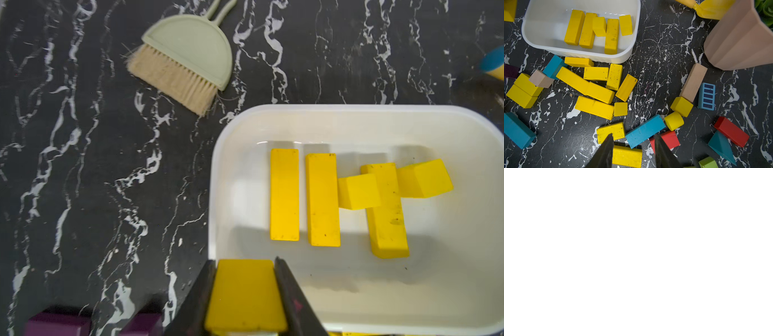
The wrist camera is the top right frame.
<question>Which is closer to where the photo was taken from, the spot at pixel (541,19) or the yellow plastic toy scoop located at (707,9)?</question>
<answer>the spot at pixel (541,19)</answer>
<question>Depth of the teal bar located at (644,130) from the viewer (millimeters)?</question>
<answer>211 millimeters</answer>
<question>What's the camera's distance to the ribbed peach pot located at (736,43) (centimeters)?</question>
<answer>16.5 centimeters</answer>
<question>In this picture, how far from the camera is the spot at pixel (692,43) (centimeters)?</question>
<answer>25.8 centimeters</answer>
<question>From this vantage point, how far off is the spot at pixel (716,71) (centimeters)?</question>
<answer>24.5 centimeters</answer>
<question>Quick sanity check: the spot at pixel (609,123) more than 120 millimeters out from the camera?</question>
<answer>yes</answer>
